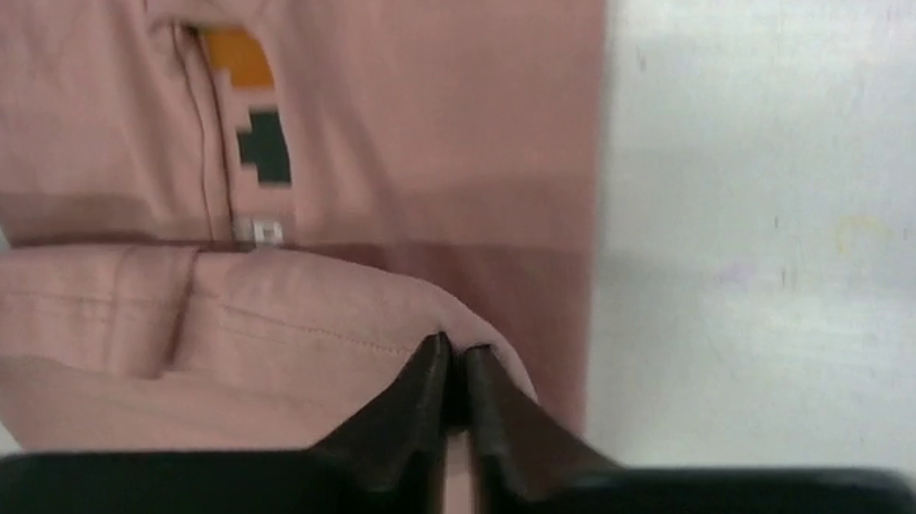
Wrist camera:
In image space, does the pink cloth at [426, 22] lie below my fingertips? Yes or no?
No.
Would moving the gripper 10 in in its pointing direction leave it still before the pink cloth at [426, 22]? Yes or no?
No.
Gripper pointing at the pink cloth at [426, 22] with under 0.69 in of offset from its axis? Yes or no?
No.
